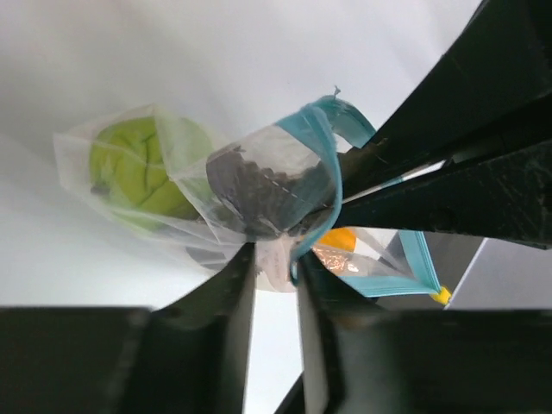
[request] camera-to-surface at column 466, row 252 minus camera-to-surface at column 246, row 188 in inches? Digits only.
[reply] 13
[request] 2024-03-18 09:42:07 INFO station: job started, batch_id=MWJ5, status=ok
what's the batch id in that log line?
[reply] MWJ5
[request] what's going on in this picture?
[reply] a black gripper is at the opening of a see-through bag with blue edging, which has a few things in or under it, including something green and something orange, on a whitish surface.
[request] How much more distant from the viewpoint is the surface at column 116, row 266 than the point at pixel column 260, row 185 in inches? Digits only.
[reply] 5
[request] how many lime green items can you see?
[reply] just one
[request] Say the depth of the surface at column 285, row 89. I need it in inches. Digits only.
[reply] 12
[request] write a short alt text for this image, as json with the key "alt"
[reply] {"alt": "clear mesh-like bag with blue trim, held by black gripper jaws over a pale surface"}
